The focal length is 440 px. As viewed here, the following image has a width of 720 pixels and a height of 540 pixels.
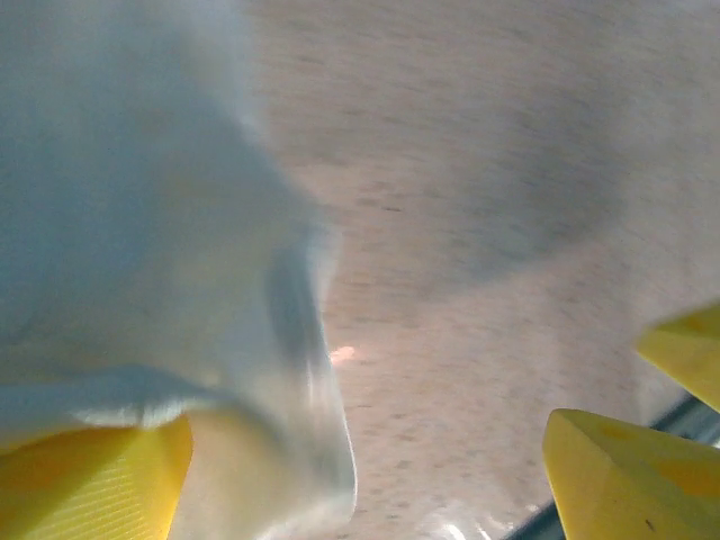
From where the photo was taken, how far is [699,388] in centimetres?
15.4

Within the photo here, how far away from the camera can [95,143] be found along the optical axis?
0.393 ft

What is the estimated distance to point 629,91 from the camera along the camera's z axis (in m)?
0.25

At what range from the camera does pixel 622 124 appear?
0.25 metres

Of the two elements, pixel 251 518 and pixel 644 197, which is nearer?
pixel 251 518

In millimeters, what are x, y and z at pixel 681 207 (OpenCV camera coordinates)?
(228, -44, 307)

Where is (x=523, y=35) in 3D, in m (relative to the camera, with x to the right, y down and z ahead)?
(0.074, -0.106, 0.196)

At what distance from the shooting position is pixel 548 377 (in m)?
0.26

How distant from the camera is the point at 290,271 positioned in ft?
0.52

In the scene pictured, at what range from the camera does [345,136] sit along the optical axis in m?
0.16

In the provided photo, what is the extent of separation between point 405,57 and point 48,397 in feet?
0.54

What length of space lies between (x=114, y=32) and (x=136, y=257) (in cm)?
6.2

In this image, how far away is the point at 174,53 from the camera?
0.13 meters

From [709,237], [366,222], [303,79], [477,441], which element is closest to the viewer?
[303,79]

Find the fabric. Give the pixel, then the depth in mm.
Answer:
(146, 248), 130 mm

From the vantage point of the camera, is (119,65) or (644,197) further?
(644,197)

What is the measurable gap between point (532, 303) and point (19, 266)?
0.734 feet

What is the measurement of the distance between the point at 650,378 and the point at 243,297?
0.34 meters
